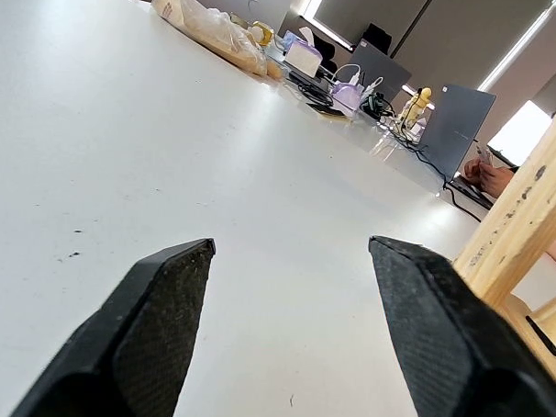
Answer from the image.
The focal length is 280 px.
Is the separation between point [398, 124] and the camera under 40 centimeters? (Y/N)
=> N
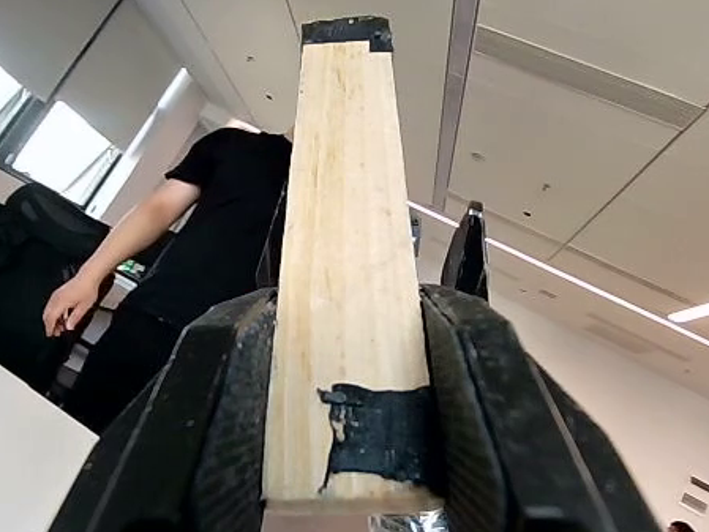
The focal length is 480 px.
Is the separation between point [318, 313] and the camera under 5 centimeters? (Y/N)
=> N
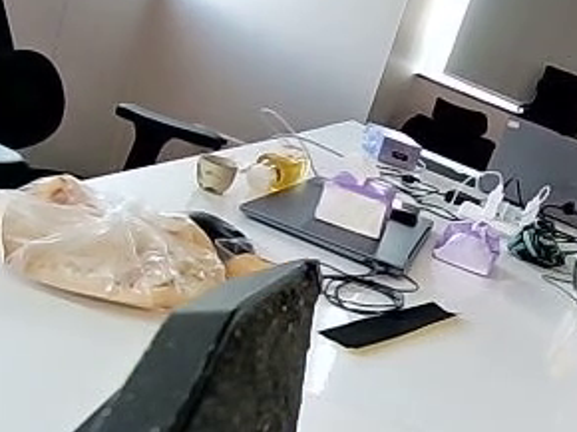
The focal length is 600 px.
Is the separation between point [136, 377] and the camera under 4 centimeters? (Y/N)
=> N
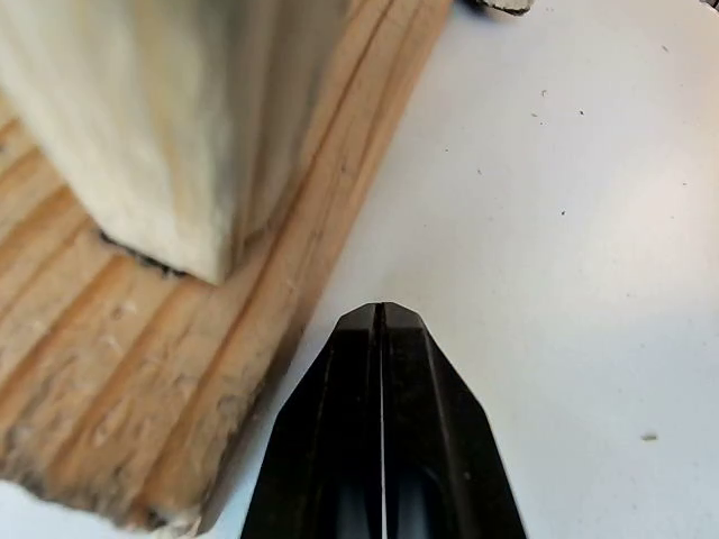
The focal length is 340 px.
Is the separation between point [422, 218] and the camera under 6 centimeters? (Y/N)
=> N
